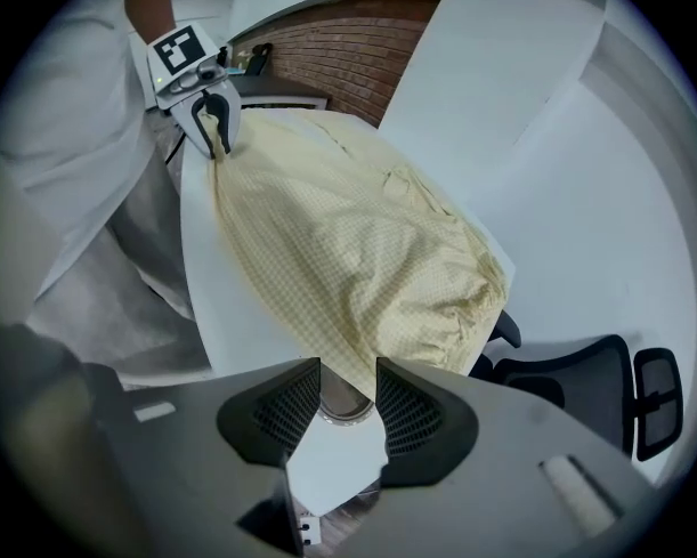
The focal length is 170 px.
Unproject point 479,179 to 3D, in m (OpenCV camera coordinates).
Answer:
(0.354, -0.265, 0.356)

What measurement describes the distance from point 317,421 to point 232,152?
1.366 feet

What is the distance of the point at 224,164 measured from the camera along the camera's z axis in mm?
218

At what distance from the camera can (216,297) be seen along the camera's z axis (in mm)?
142

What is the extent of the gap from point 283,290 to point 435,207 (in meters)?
0.327

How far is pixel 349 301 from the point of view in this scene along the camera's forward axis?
0.564ft

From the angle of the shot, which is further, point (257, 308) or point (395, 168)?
point (395, 168)

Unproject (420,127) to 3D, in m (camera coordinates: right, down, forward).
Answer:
(0.224, -0.471, 0.405)

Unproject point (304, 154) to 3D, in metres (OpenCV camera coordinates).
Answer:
(-0.085, -0.236, 0.278)

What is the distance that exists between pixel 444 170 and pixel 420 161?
0.087 meters

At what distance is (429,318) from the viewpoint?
0.186 m

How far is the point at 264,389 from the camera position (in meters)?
0.065

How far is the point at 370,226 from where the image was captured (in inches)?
8.54

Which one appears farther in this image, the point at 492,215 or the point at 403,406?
the point at 492,215

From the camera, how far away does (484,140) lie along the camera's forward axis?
11.66 inches

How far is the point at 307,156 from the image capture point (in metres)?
0.276

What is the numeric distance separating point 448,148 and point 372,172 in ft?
1.014

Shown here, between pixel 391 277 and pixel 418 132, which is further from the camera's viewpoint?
pixel 418 132

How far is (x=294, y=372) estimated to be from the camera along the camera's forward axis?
0.088m

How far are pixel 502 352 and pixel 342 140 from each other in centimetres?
103.7

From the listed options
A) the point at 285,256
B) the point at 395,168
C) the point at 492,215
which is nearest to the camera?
the point at 285,256

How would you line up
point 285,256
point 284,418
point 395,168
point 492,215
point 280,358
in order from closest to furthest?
point 284,418, point 280,358, point 285,256, point 395,168, point 492,215

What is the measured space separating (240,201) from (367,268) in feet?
0.623
